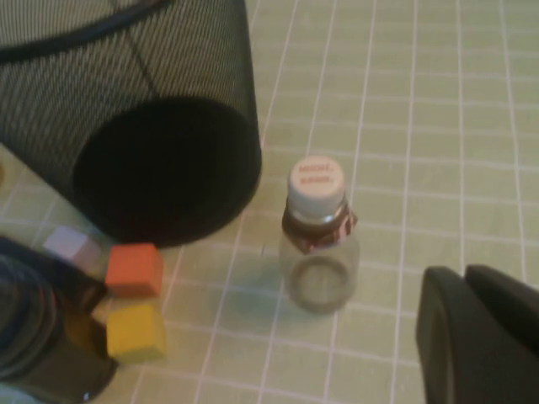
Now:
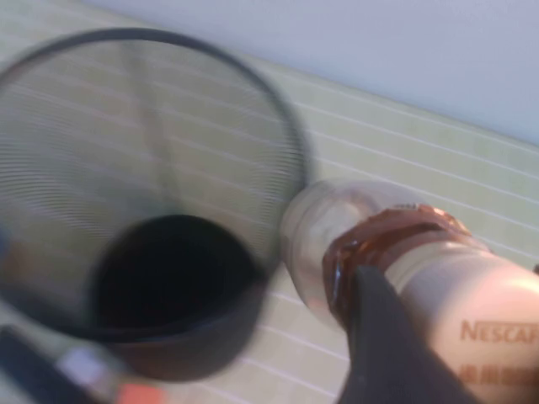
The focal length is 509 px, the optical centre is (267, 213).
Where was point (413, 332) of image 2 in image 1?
on the gripper
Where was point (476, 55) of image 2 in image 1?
out of view
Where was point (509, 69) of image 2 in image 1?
out of view
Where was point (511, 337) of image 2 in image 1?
moved
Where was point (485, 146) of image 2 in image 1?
out of view
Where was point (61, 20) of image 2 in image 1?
out of view
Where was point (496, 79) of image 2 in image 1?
out of view
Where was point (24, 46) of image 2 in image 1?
out of view
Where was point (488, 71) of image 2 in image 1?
out of view
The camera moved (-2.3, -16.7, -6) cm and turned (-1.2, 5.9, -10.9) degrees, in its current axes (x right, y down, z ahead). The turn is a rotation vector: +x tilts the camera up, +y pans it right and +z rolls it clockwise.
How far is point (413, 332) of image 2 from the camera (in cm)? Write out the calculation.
Same point in image 1: it moves with the camera, so can't triangulate
Estimated depth ≈ 8.7 cm
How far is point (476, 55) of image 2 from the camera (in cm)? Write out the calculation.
Same point in image 1: out of view, so can't triangulate
Estimated depth ≈ 62.7 cm
